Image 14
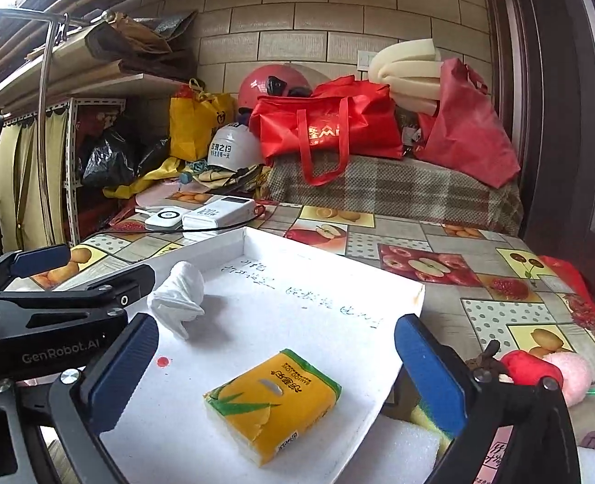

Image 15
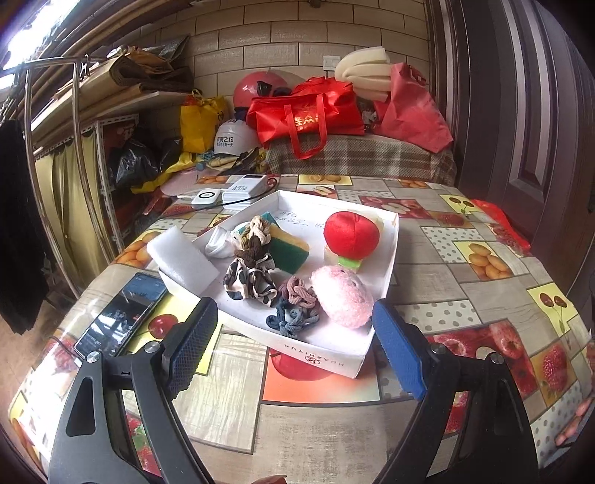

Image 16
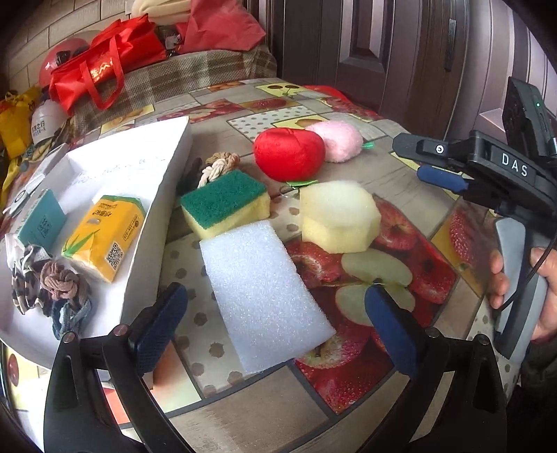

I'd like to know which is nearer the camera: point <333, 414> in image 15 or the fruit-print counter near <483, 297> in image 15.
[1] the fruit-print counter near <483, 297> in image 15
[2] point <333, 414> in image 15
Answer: [2]
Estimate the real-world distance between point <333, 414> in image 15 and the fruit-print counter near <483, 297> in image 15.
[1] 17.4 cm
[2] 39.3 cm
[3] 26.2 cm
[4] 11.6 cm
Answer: [3]
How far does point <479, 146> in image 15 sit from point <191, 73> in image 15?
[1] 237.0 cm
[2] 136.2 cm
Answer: [2]
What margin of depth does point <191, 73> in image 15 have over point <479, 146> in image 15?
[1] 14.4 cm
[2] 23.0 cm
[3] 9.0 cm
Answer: [2]
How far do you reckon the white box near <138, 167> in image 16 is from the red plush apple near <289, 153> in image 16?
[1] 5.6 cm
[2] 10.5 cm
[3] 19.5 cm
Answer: [3]
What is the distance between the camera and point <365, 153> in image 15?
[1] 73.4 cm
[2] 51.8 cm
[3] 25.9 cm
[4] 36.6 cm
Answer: [1]
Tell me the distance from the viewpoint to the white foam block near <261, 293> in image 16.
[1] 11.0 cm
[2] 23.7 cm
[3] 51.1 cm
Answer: [1]
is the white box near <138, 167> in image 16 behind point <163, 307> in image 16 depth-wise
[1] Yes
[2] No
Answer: [1]
